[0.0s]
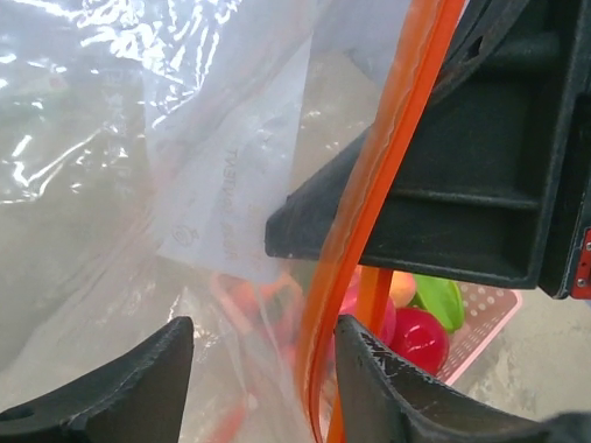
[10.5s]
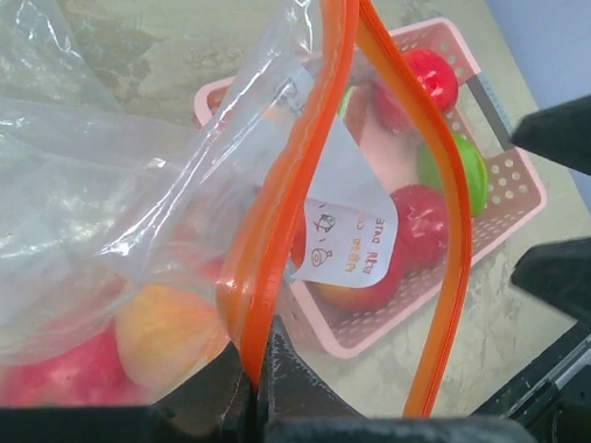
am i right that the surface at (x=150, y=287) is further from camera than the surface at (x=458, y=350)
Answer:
no
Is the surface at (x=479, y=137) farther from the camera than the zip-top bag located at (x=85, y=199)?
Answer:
yes
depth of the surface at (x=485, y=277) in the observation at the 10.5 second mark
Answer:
about 19.4 in
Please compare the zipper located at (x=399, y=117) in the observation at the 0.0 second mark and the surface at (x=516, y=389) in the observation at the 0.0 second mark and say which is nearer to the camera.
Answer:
the zipper located at (x=399, y=117) in the observation at the 0.0 second mark
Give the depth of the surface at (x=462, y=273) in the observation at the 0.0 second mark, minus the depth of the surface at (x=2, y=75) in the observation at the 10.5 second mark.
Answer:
-7.9 in
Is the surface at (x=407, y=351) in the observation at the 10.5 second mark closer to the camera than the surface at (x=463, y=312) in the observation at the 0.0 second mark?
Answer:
yes
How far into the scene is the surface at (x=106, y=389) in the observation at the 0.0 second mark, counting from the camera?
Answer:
about 3.3 in
